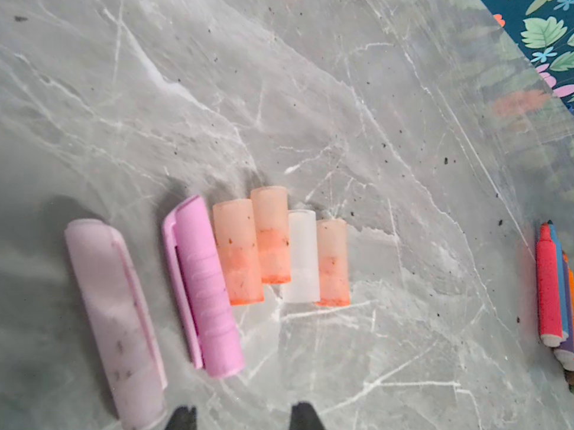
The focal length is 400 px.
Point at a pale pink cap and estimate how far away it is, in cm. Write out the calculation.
Position in the image: (271, 198)
Endpoints: (268, 186), (273, 283)
Size in pixels = √((273 − 268)² + (283 − 186)²) = 97 px
Real size ≈ 3.6 cm
Depth = focal length × real size / size in pixels = 400 × 3.6 / 97 = 14.8 cm
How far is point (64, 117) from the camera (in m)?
0.126
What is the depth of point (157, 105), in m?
0.149
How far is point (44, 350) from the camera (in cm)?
10.9
